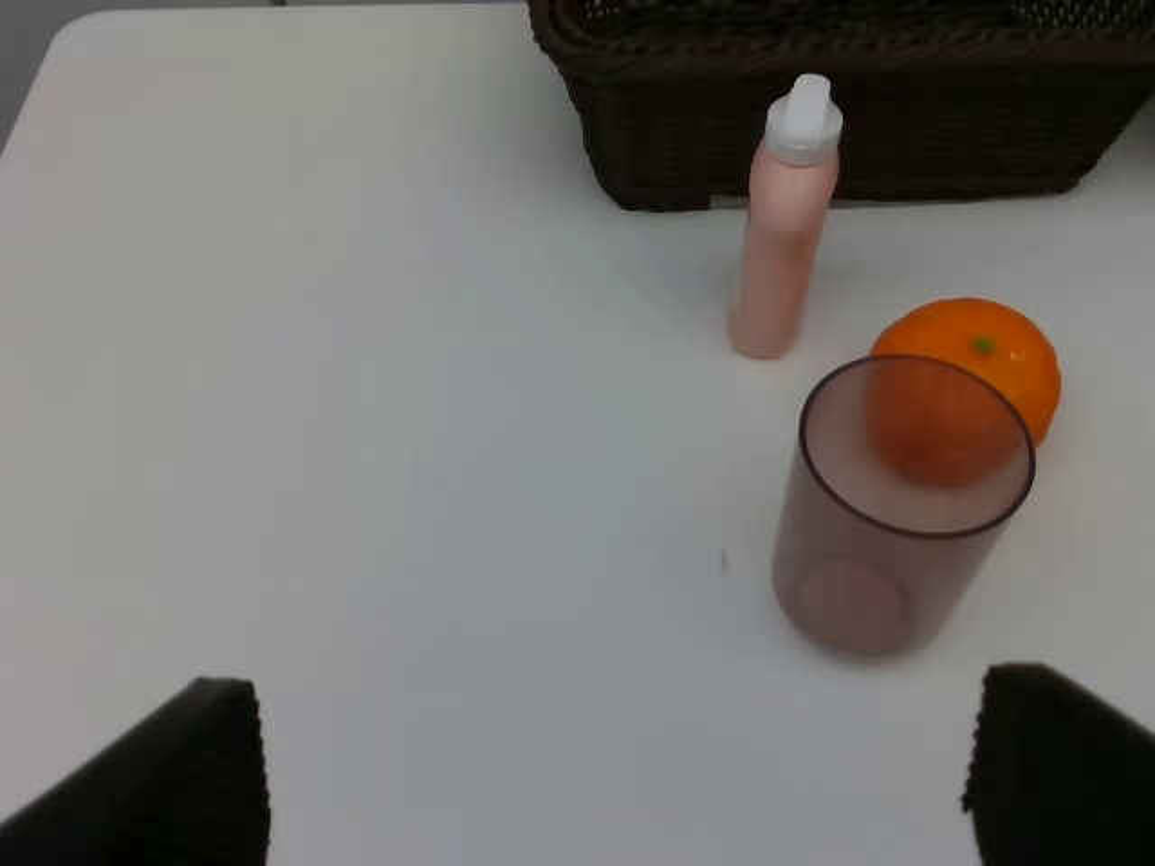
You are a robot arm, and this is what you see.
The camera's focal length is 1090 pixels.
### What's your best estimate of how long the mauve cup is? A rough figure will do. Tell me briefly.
That's around 11cm.

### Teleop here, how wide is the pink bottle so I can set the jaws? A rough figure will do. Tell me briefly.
About 3cm across.

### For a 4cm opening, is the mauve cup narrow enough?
no

